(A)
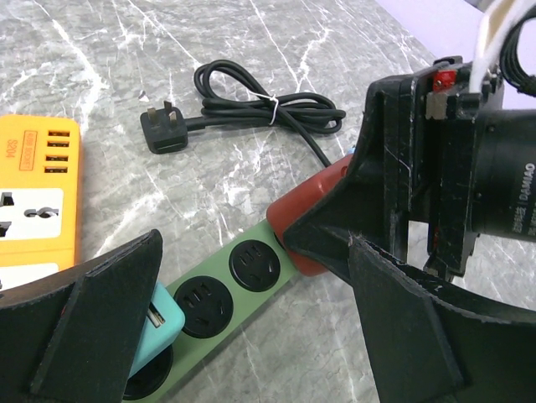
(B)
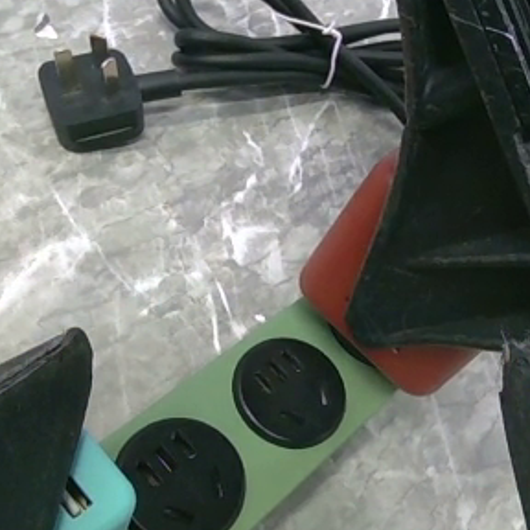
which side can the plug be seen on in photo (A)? Left.
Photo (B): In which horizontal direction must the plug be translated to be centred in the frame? Right.
